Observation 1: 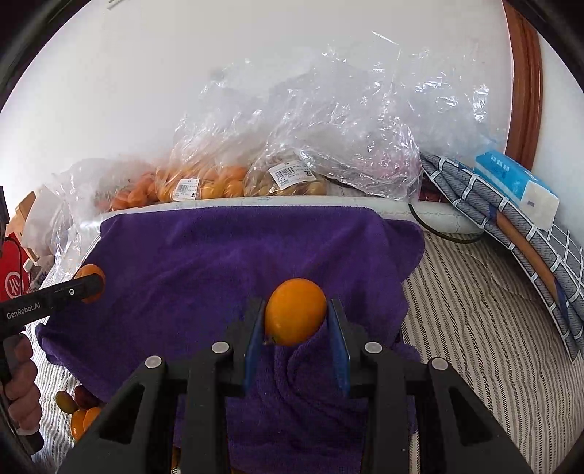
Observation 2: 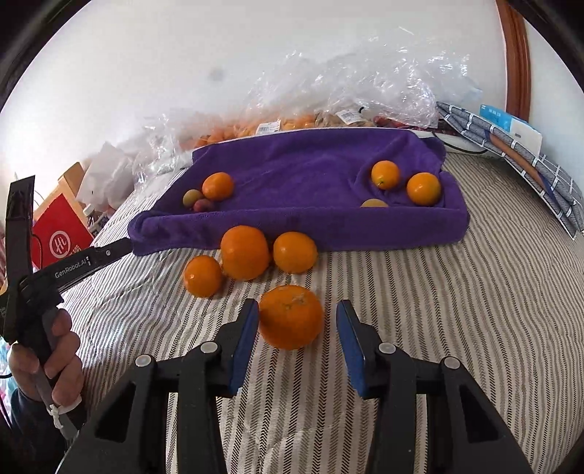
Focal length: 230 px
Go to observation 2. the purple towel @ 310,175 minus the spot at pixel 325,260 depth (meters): 0.087
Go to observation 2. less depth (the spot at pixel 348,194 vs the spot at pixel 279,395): spot at pixel 279,395
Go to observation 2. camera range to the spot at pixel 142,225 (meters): 0.212
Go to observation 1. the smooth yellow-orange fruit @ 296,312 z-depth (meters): 0.101
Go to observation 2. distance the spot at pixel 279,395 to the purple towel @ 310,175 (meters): 0.237
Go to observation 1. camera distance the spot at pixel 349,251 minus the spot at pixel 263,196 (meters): -0.062
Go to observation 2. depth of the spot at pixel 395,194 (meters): 0.209
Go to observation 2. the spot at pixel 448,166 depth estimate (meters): 0.258
